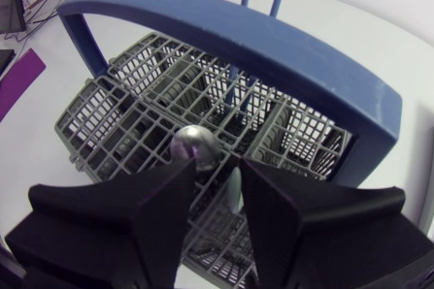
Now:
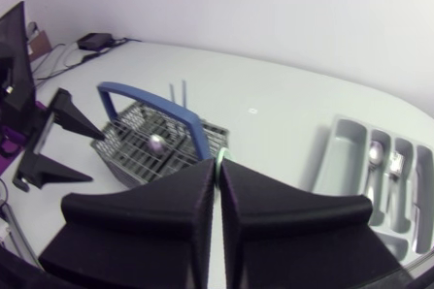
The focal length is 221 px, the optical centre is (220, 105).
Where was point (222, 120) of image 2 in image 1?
hidden
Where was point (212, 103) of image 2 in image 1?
hidden
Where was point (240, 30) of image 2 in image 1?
out of view
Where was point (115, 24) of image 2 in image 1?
out of view
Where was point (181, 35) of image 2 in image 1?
out of view
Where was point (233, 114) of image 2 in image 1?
hidden
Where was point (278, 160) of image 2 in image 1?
hidden
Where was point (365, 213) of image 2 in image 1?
on the gripper
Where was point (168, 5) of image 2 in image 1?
out of view
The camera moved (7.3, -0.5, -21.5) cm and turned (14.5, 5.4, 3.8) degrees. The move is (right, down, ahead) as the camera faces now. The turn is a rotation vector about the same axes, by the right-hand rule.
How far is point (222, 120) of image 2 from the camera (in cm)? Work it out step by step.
Same point in image 1: hidden, so can't triangulate
Depth by eye ≈ 55.1 cm
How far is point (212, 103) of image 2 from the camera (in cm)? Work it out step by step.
Same point in image 1: hidden, so can't triangulate
Depth by eye ≈ 60.8 cm
